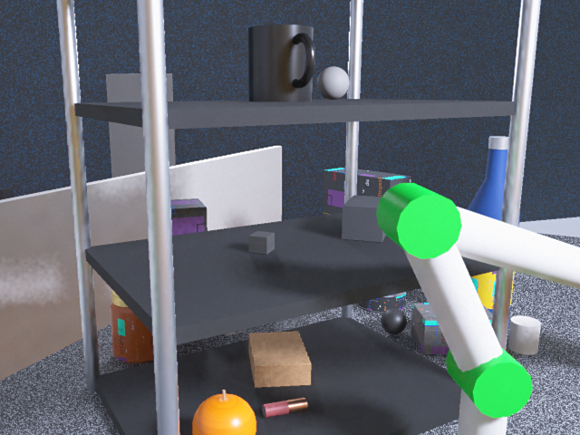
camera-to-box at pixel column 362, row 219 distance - 711 millimeters.
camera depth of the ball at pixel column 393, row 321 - 875 millimeters.
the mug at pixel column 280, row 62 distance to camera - 628 millimeters.
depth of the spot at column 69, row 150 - 642 millimeters.
